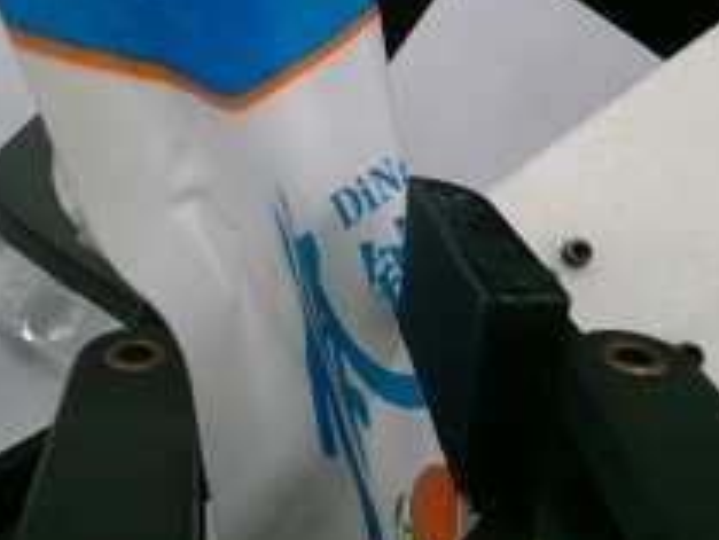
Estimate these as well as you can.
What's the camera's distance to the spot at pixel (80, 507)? 0.055 metres
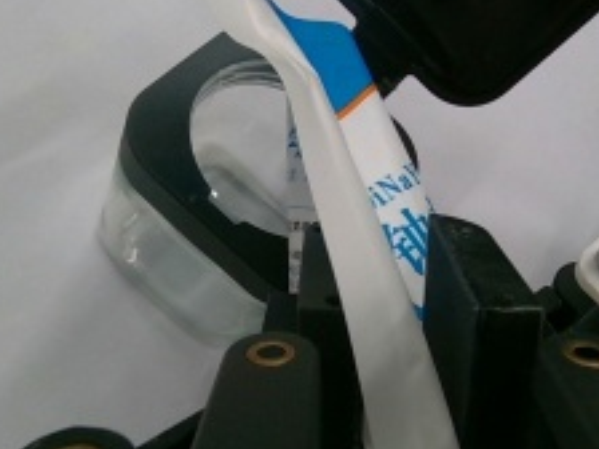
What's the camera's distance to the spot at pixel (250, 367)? 0.073 metres
